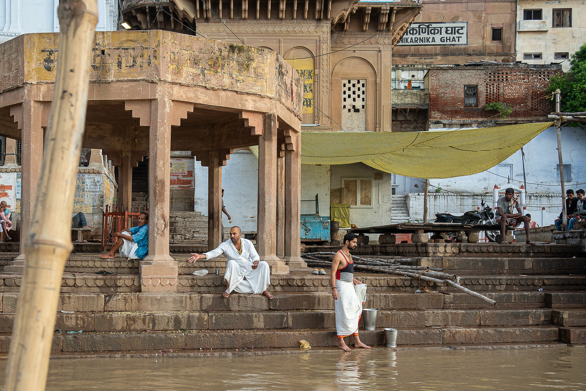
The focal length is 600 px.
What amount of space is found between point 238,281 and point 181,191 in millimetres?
13508

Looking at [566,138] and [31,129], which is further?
[566,138]

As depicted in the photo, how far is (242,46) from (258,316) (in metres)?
4.23

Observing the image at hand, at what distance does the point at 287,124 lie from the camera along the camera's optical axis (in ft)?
35.8

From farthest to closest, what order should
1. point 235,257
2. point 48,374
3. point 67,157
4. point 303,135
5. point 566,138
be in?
point 566,138 → point 303,135 → point 235,257 → point 48,374 → point 67,157

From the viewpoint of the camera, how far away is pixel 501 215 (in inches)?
504

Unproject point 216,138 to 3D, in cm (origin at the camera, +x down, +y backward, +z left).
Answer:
(-125, -1297, 166)

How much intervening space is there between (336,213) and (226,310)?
1240 centimetres

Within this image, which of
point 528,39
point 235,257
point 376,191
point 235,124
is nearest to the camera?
point 235,257

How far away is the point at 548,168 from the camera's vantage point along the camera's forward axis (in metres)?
26.7

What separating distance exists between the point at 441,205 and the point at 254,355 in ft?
63.8

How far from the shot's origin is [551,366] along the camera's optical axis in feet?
22.4

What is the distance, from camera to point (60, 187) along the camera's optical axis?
7.24 feet

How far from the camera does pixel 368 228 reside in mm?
14328

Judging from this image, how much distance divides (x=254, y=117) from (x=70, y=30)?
7.51m

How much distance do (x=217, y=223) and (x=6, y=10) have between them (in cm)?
1581

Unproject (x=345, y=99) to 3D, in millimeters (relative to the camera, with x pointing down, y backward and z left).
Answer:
(-3291, -20453, -1799)

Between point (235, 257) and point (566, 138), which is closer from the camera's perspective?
point (235, 257)

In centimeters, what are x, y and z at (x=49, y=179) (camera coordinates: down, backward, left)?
(-6, -220, 90)

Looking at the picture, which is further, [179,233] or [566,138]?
[566,138]

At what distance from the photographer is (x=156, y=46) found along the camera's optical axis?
28.9ft

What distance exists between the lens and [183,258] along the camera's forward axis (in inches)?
395

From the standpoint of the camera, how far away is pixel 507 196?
1284 cm
